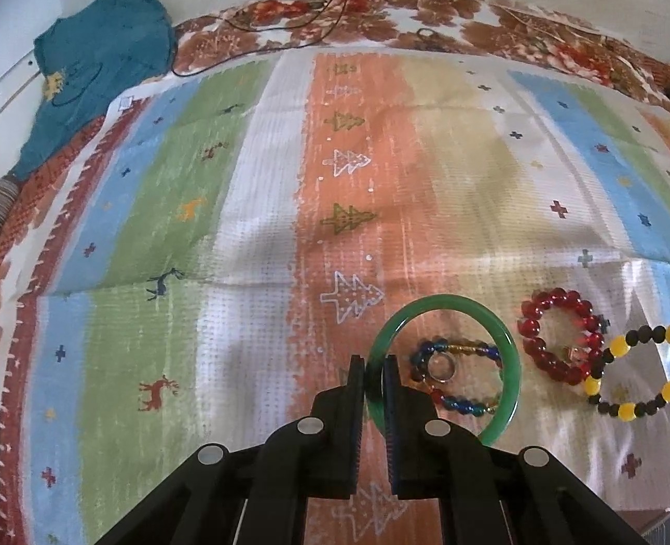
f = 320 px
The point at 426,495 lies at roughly 6.1 cm from the camera.
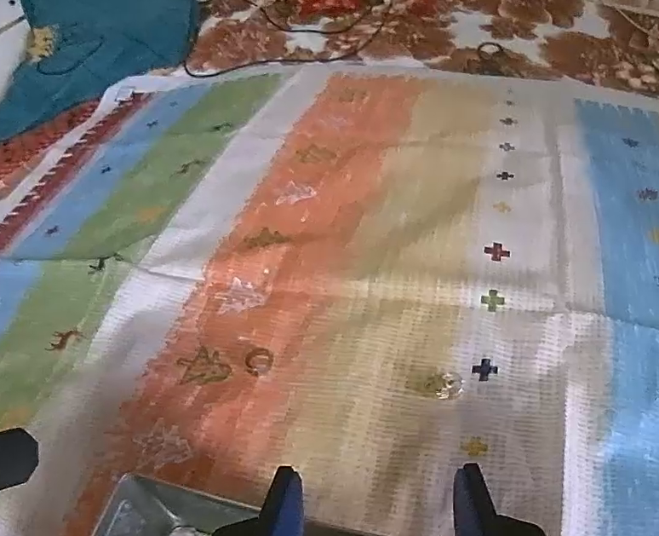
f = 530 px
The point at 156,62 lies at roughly 83.7 cm from the camera.
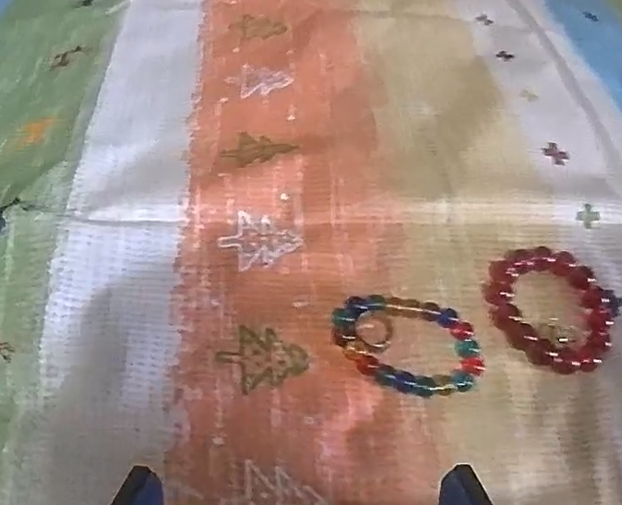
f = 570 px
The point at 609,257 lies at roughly 30.2 cm from the camera.
